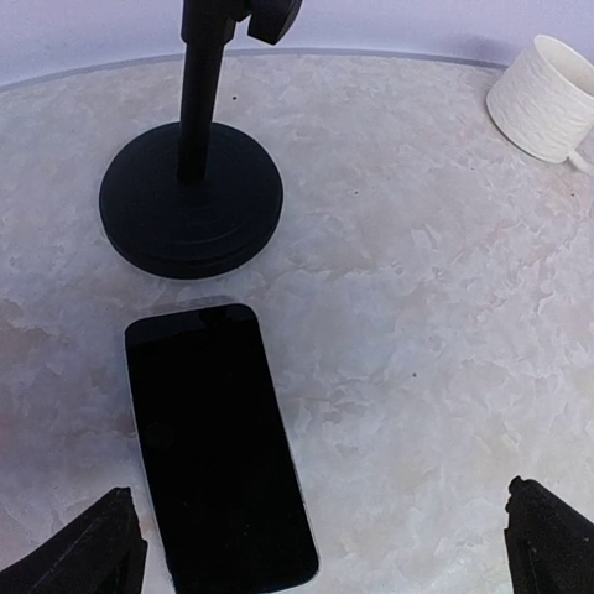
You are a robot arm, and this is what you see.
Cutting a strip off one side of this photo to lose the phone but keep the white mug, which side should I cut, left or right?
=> left
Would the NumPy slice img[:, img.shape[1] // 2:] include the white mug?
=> yes
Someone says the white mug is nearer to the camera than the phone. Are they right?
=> no
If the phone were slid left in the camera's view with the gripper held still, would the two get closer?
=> no
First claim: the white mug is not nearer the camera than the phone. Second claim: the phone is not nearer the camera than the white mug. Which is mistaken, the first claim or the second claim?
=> the second claim
